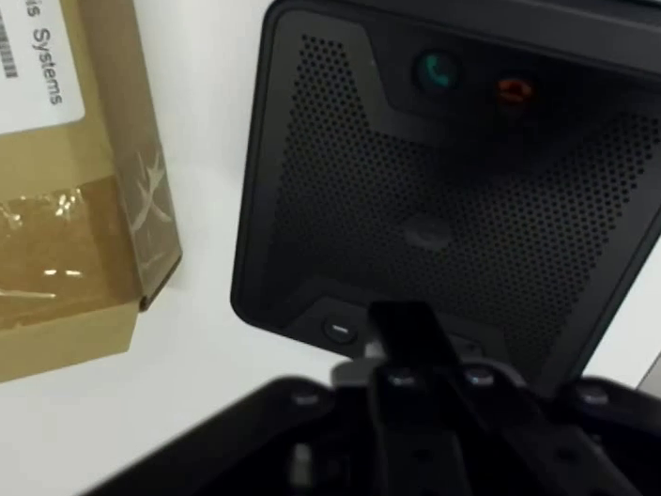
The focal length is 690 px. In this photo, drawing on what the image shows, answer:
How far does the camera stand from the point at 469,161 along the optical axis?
0.19 meters

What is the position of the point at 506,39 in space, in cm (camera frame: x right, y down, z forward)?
(4.2, -5.1, 17.4)

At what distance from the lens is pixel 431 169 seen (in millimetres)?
196

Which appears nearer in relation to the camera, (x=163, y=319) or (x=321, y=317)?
(x=321, y=317)

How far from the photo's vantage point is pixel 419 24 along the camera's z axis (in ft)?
0.57

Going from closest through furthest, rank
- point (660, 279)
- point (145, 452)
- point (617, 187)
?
1. point (617, 187)
2. point (660, 279)
3. point (145, 452)

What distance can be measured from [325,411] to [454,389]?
0.03 metres

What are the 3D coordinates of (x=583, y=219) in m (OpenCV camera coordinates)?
(0.069, -0.008, 0.196)

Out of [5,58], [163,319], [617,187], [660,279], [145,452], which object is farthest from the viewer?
[145,452]

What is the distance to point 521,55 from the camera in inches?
6.87

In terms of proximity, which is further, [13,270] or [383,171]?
[13,270]

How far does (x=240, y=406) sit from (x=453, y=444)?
0.119 feet

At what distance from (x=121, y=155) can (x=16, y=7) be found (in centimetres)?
6.2

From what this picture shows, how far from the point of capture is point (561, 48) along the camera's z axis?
0.17 metres

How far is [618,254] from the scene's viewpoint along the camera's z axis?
199 mm

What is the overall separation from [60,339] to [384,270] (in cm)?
14.6

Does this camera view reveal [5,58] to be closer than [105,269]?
Yes

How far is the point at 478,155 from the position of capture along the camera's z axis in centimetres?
19.1

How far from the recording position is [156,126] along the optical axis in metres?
0.28

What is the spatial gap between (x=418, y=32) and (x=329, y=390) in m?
0.10

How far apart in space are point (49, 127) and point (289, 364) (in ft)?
0.58

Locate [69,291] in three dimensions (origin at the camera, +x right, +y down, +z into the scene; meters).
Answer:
(-0.103, 0.017, 0.264)

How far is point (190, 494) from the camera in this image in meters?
0.09
